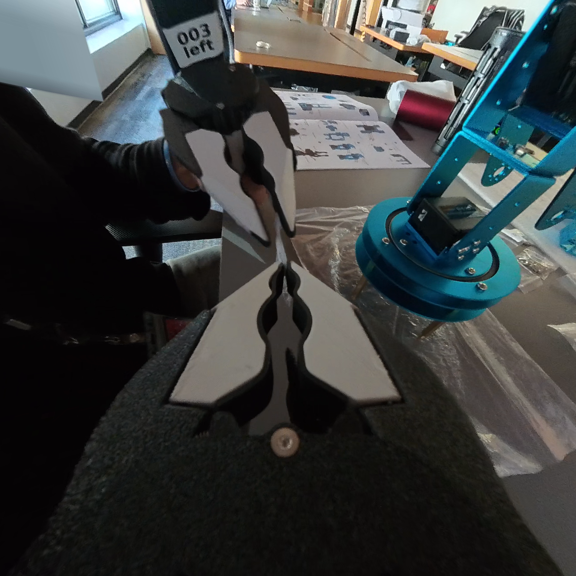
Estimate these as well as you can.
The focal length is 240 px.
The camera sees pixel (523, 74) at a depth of 0.135 m.
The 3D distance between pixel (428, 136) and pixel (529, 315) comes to 0.496 m.
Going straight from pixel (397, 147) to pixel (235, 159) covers 0.446 m.
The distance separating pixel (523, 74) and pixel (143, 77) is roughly 4.133 m.
